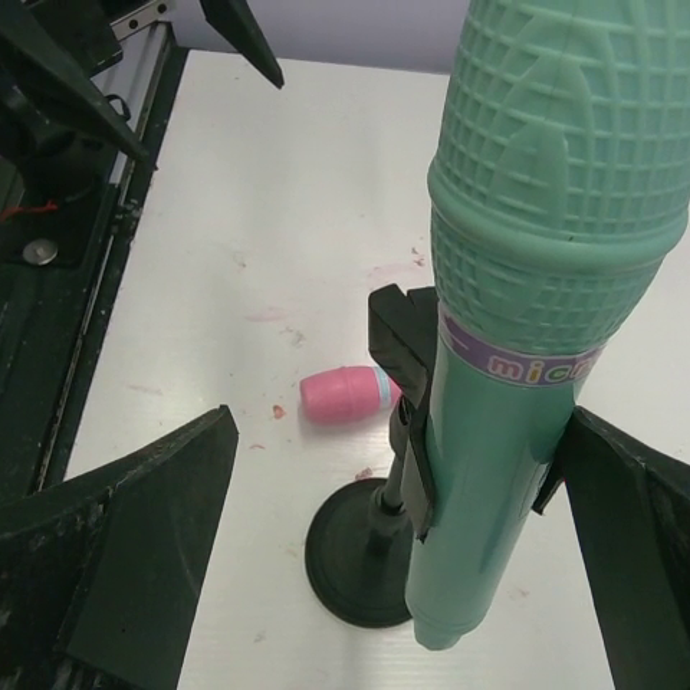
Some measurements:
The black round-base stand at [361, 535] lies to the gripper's left.
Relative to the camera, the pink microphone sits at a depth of 45.7 cm.
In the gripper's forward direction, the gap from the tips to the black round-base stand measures 8.6 cm.
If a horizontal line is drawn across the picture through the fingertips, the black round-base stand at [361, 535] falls below it.
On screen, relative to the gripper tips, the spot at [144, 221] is higher.
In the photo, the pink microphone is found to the left of the gripper.
